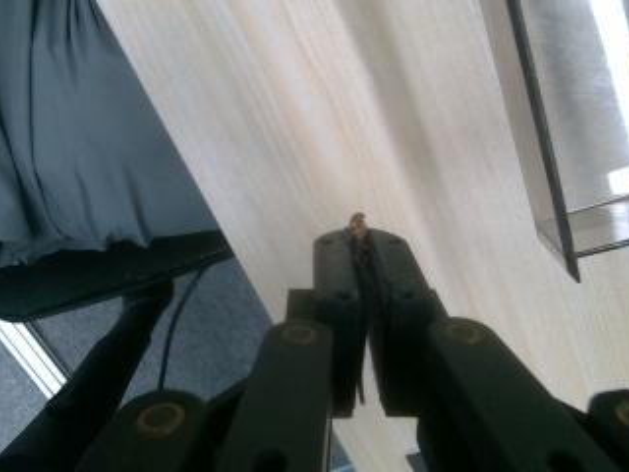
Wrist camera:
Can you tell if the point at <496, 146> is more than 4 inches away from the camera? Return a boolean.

True

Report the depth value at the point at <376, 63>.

7.2 inches.

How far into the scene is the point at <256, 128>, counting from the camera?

7.7 inches.

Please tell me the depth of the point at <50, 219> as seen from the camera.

11.0 inches.

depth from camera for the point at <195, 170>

8.1 inches.

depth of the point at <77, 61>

9.3 inches.

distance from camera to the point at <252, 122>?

7.7 inches.

